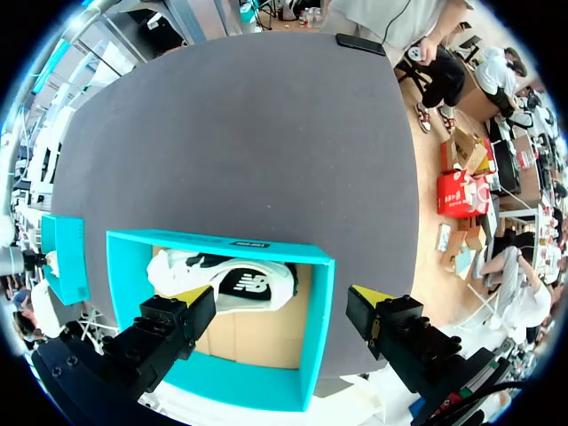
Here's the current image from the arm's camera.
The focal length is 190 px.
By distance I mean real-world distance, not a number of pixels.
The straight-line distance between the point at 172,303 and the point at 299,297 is 30.1 centimeters.
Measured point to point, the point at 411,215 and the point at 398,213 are 3.8 centimeters apart.
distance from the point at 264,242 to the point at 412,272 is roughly 32.9 centimeters
